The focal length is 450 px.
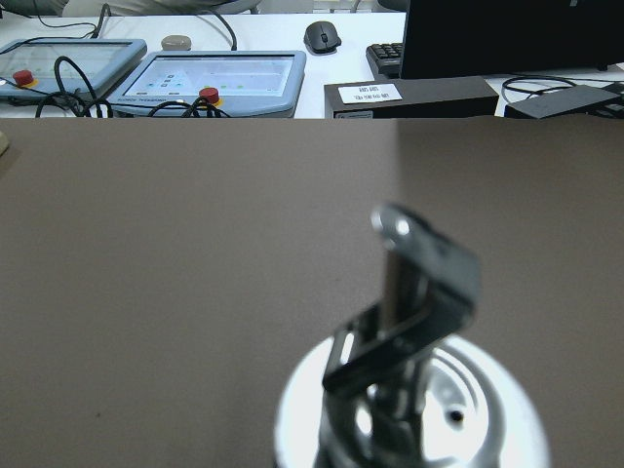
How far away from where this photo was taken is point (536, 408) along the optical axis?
10.00 inches

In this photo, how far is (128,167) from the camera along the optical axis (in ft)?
1.443

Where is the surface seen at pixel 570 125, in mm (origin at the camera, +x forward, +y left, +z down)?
(470, -269, -112)

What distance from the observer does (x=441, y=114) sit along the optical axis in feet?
1.970

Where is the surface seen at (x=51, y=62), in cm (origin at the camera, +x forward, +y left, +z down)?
(82.3, 48.0, -31.1)

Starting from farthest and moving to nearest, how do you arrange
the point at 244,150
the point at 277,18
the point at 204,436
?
the point at 277,18, the point at 244,150, the point at 204,436

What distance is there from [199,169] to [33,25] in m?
0.943

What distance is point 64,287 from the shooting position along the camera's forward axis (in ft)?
1.080

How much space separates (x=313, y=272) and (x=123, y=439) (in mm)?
159

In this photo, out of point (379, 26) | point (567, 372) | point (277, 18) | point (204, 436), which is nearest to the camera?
point (204, 436)

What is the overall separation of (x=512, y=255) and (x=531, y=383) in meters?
0.106

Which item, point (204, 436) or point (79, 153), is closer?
point (204, 436)

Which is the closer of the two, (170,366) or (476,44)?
(170,366)

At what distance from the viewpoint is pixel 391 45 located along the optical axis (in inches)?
33.37

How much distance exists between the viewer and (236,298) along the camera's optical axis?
1.039 feet

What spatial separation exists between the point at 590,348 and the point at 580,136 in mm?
264

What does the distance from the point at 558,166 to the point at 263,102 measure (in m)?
0.420

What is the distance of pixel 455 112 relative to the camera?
0.601 meters

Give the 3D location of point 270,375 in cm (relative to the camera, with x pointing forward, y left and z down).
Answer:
(27.3, 2.6, 8.7)

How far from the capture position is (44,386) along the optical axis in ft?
0.891

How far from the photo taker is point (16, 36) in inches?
40.08

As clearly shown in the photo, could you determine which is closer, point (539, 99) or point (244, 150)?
point (244, 150)

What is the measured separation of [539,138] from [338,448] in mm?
393
